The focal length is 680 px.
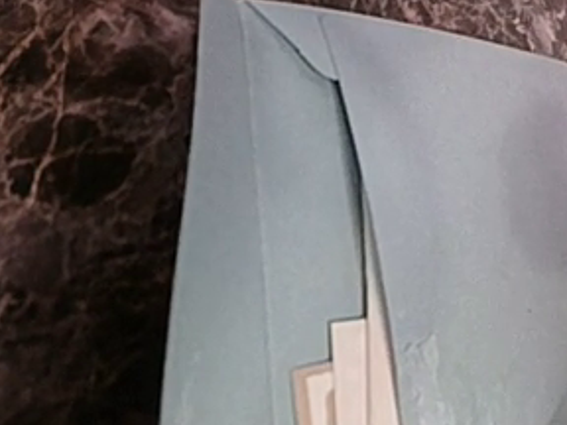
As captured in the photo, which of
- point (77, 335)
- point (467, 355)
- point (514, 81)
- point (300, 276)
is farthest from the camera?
point (514, 81)

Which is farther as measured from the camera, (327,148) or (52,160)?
(327,148)

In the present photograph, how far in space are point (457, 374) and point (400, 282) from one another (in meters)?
0.03

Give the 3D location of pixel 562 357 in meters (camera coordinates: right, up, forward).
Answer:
(0.070, -0.033, 0.156)

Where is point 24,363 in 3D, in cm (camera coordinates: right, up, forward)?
(-3.7, -2.1, 9.0)

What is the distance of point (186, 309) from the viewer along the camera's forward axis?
4.13 inches

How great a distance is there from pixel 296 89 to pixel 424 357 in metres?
0.06

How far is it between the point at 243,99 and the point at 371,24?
0.04 metres

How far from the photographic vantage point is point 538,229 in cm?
15.5

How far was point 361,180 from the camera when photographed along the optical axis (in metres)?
0.13

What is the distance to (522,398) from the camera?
14.6 cm

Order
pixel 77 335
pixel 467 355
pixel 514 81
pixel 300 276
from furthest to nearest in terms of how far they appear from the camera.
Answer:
pixel 514 81, pixel 467 355, pixel 300 276, pixel 77 335

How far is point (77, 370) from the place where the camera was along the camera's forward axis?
9.4 centimetres

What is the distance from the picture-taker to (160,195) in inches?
4.15

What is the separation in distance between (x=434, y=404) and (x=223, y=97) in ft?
0.24

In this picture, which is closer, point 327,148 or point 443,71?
point 327,148

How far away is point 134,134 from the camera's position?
105 millimetres

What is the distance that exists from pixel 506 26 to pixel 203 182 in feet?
0.32

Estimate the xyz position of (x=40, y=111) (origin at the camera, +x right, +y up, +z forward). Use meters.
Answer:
(-0.036, 0.016, 0.097)

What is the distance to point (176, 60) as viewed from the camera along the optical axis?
0.11 meters

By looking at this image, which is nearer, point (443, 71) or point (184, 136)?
point (184, 136)

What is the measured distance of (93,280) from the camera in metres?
0.10

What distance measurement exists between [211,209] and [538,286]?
86mm
